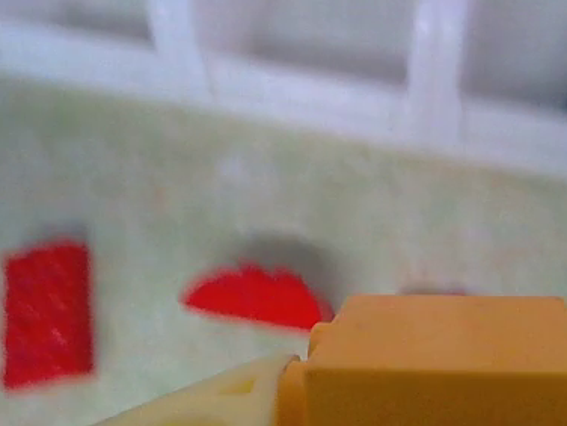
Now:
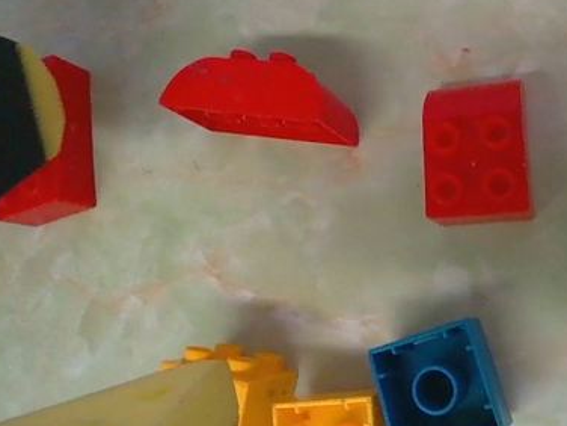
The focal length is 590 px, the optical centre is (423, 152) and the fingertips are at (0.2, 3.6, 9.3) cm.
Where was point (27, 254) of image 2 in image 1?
[19, 415]
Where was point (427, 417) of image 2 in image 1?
out of view
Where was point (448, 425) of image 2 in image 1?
out of view
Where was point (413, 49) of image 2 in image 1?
[382, 260]
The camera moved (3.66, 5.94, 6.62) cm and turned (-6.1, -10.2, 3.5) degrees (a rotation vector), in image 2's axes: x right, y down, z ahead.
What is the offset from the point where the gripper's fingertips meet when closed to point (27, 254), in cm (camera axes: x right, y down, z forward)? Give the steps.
Same point in image 1: (19, 415)
Lens distortion: small
With the camera's turn undone = (19, 415) rotated by (6.1, 10.2, -3.5) degrees = (182, 341)
Disparity in x = 182 - 27 = 155 px
Pixels from centre = 182 - 423 = -241 px
Depth = (focal length * move right - pixels from centre * move ahead) / disparity = (590 * 3.66 - (-241) * 6.62) / 155 = (2159.4 - (-1595.42)) / 155 = 3754.82 / 155 = 24.2 cm
Right of the camera ≈ -16.4 cm
Down from the camera ≈ 4.3 cm
From the fingertips = (right, down, depth) - fingertips = (-16.4, 4.3, 24.2) - (0.2, 3.6, 9.3) = (-16.6, 0.7, 14.9) cm
Between the fingers? no
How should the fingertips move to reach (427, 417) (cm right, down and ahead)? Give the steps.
Same point in image 1: out of view, so can't triangulate
Depth by eye ≈ 17.0 cm
Right of the camera = (x - centre x) * depth / focal length = (427 - 423) * 17.0 / 590 = 0.1 cm
Down from the camera = (y - centre y) * depth / focal length = (417 - 152) * 17.0 / 590 = 7.6 cm
From the fingertips = (right, down, depth) - fingertips = (0.1, 7.6, 17.0) - (0.2, 3.6, 9.3) = (-0.1, 4.0, 7.7) cm
Between the fingers? no
